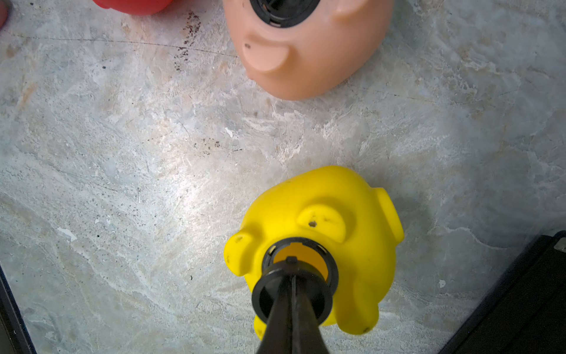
Centering the tool tip on the yellow pig at <361, 245> calls for a sideways translation of 43 millimeters right.
Measured along the approach axis, the fingertips are short of the yellow pig at <361, 245> by 27 millimeters.
The round black plug at <267, 294> appears at a camera distance of 92 millimeters.
Relative to the end effector, the round black plug at <267, 294> falls on the left.
